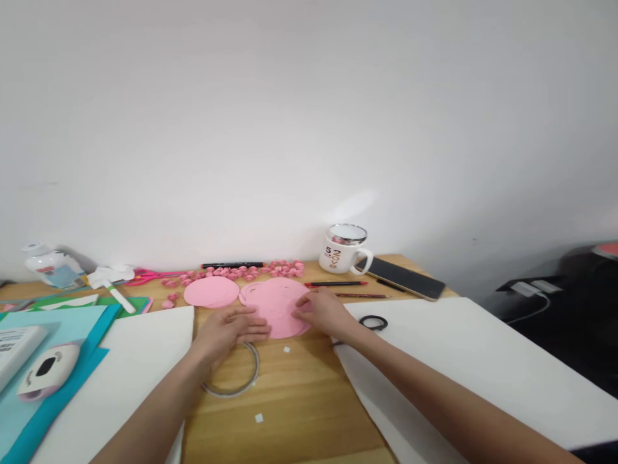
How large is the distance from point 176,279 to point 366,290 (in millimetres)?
404

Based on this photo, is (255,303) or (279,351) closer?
(279,351)

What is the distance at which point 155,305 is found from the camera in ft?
1.082

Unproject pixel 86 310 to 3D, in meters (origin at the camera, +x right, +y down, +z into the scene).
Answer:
(-0.389, 0.186, 0.274)

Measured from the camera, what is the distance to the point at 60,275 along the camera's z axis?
0.922 ft

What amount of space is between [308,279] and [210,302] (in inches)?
8.50

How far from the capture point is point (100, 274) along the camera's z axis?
1.096 feet

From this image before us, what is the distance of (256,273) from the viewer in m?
0.448

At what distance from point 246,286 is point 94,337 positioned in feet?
0.872

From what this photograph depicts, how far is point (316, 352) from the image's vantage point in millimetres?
316

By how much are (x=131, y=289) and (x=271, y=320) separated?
0.994 feet

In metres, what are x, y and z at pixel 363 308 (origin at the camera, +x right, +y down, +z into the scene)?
(0.093, 0.187, 0.408)

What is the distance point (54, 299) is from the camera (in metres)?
0.283

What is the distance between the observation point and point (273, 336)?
32.4cm

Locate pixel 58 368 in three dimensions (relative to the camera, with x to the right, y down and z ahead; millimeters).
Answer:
(-310, 230, 185)

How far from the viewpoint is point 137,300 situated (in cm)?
32.4

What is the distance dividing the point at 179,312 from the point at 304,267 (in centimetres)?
28.7

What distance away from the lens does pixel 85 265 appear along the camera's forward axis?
334 millimetres

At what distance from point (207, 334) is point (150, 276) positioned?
27.0cm
